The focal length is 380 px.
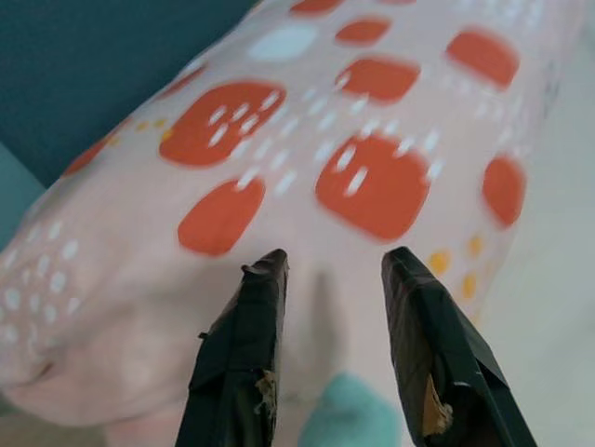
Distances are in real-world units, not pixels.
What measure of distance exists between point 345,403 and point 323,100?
0.602 ft

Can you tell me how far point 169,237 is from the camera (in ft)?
0.70

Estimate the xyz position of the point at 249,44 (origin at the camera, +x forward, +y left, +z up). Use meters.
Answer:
(0.316, 0.041, 0.145)

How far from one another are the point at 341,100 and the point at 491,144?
108mm

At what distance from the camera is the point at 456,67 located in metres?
0.28

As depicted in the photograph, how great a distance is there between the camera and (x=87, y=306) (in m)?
0.21

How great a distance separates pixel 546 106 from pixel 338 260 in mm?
258

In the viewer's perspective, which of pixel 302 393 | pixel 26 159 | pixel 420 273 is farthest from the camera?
pixel 26 159

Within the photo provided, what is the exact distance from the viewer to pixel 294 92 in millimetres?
262

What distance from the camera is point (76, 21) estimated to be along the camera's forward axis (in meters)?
0.43

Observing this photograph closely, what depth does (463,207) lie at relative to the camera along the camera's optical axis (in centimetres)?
23.2

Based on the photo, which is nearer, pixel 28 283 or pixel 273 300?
pixel 273 300

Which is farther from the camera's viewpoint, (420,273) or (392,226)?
(392,226)

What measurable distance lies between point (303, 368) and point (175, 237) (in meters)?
0.10

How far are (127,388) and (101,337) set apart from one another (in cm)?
3.2

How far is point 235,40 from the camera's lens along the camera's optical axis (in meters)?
0.33

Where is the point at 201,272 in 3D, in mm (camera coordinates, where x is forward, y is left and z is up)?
(201, 51, -29)

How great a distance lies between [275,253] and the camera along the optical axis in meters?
0.11

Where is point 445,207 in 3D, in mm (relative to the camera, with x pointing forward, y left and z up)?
(226, -88, 6)

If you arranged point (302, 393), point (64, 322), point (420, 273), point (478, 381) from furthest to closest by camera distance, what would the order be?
point (64, 322) → point (302, 393) → point (420, 273) → point (478, 381)

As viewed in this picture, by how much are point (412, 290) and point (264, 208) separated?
14.0 cm

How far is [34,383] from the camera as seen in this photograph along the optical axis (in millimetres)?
238

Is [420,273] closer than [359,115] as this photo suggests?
Yes
